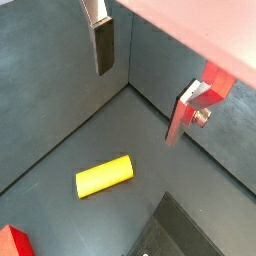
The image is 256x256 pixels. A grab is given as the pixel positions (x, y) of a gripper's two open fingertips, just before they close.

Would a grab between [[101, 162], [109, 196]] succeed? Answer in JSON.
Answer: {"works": true}

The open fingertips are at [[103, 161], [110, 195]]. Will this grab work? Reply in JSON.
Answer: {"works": true}

